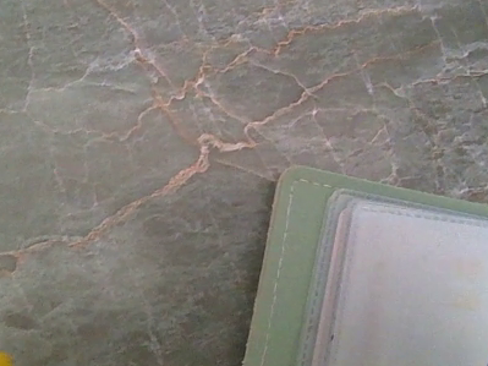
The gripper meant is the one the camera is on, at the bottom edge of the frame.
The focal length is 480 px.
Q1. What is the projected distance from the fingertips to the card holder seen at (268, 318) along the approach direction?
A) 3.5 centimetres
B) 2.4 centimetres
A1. B

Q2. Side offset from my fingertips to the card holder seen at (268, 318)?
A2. Right: 0.5 centimetres

